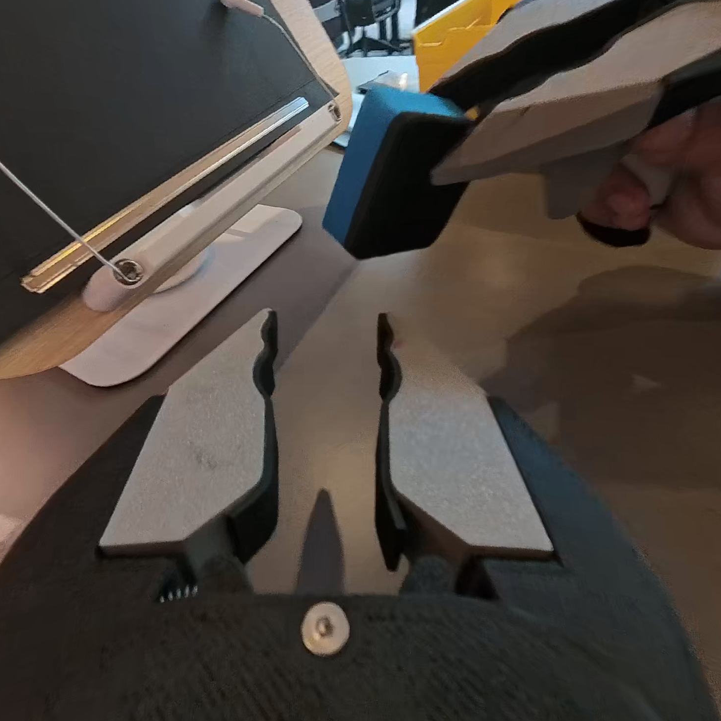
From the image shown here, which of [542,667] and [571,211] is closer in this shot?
[542,667]

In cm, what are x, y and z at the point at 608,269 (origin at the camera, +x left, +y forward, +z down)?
(-15.8, 26.9, -6.0)

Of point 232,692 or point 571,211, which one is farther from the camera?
point 571,211

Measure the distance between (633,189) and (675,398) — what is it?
0.100 m

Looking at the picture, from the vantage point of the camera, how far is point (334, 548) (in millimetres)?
171

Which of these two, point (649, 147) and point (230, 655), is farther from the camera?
point (649, 147)

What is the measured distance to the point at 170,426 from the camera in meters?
0.082

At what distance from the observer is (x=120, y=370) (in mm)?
250

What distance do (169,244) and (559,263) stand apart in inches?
9.63

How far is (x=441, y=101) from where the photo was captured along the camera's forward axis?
0.133m

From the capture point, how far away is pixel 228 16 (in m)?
0.234

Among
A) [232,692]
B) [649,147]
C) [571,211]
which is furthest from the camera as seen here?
[571,211]

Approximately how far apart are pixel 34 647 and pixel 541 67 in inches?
8.33

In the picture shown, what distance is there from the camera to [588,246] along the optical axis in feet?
0.939

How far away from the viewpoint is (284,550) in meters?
0.172

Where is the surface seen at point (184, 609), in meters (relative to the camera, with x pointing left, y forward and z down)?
(0.023, 0.050, 0.032)

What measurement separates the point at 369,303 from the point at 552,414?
129mm

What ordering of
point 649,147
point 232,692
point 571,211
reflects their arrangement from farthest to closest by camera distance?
1. point 571,211
2. point 649,147
3. point 232,692

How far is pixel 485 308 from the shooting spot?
258 mm

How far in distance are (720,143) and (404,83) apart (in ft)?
1.776

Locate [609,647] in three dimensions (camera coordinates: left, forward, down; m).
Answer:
(-0.032, 0.055, 0.037)

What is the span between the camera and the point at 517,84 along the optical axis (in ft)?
0.507

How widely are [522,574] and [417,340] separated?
6.6 cm
